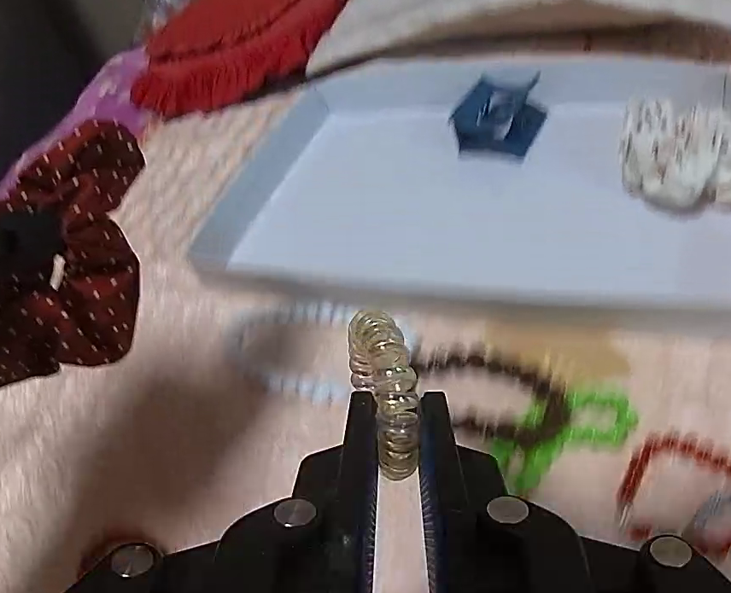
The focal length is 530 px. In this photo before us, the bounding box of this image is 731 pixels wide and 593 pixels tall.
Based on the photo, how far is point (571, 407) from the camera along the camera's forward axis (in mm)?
210

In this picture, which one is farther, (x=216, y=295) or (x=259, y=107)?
(x=259, y=107)

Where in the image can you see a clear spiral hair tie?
(385,378)

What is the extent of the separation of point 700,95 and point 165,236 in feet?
1.368

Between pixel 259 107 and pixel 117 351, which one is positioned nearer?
pixel 117 351

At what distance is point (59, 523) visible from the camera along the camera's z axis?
0.830ft

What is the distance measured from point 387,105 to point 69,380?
328 mm

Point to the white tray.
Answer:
(680, 305)

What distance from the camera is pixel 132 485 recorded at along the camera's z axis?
0.844 ft

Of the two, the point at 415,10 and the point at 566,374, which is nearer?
the point at 566,374

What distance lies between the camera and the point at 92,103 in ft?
2.456

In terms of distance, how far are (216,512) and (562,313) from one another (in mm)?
187

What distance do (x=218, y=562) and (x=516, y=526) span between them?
0.043m

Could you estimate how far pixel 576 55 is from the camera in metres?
0.394

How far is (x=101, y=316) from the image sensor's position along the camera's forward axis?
0.180 metres

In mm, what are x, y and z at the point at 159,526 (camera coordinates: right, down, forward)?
(-105, 118, 236)

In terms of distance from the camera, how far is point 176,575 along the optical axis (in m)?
0.064

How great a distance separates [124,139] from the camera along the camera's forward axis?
182 mm

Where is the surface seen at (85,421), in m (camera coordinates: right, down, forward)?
(-0.181, 0.082, 0.300)
